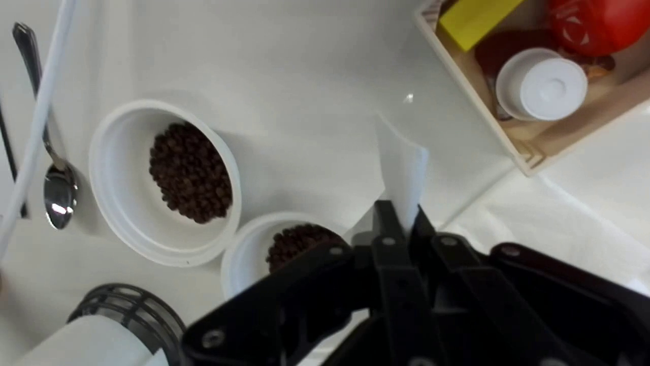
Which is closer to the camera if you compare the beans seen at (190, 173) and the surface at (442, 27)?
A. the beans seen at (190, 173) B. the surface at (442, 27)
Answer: B. the surface at (442, 27)
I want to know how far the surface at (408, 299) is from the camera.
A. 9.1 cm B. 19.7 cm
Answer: A. 9.1 cm
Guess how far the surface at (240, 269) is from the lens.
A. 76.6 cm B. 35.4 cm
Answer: B. 35.4 cm
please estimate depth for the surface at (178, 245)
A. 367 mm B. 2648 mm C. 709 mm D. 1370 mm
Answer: A. 367 mm
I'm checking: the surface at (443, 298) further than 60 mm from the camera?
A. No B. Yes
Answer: B. Yes
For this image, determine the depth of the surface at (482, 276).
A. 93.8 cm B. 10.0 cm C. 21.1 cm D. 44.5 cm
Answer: B. 10.0 cm
